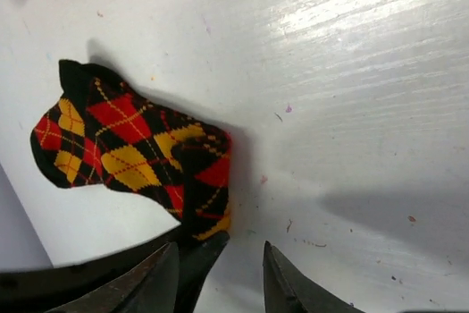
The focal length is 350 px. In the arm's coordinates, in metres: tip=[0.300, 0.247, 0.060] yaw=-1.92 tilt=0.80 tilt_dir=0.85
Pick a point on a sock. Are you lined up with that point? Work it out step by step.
Sock: pixel (104, 135)
Spot straight below the gripper: (288, 206)
Error right in the picture ≈ -0.143 m
Error up in the picture ≈ 0.003 m
Picture right, in the arm's axes = (cos(yaw), sin(yaw)) = (cos(-1.92), sin(-1.92)) = (-0.342, -0.940)
Picture up, in the arm's axes = (-sin(yaw), cos(yaw)) = (0.940, -0.342)
Move = error right * picture right + error up * picture up = -0.143 * (-0.342, -0.940) + 0.003 * (0.940, -0.342) = (0.052, 0.133) m
Goal = tip + move = (0.300, 0.247) + (0.052, 0.133) = (0.352, 0.380) m
Distance to move = sqrt(0.052^2 + 0.133^2) = 0.143 m
Lined up (within 0.02 m)? 0.143 >= 0.02, so no
